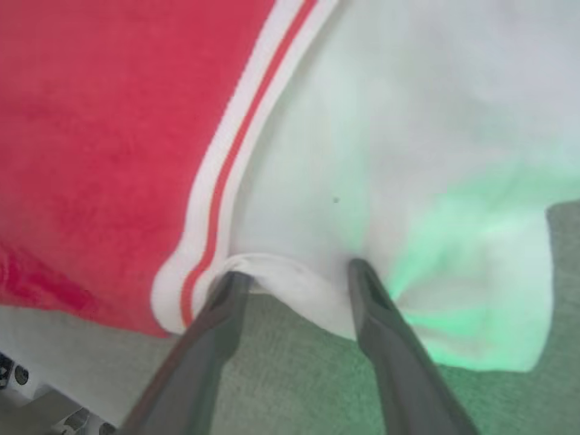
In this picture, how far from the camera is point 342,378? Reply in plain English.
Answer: Roughly 0.120 m from the viewpoint.
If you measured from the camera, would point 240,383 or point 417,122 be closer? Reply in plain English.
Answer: Point 417,122, by the look of it.
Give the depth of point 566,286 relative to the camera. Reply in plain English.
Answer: The camera is 0.104 m from point 566,286.
